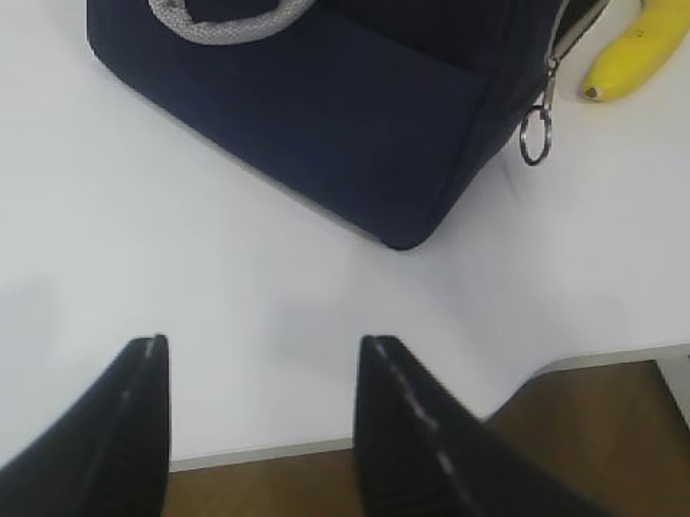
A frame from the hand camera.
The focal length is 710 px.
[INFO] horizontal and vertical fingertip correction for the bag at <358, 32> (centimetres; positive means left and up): [-3.8, 3.5]
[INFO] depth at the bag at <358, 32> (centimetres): 27.4
